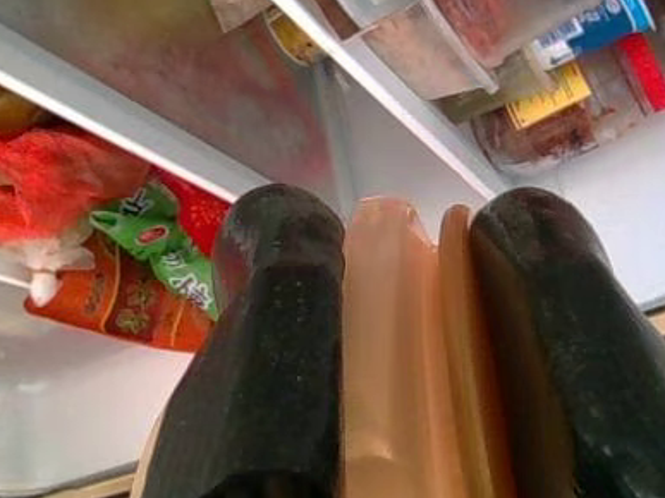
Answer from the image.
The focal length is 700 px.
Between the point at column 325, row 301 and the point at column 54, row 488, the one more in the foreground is the point at column 325, row 301.
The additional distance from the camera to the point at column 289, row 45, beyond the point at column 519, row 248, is 61.5 cm.
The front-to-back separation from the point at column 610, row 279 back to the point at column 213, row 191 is 44.1 cm.
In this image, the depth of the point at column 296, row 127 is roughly 66.7 cm.
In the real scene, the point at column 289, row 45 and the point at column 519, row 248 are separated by 65.3 cm, point to point.
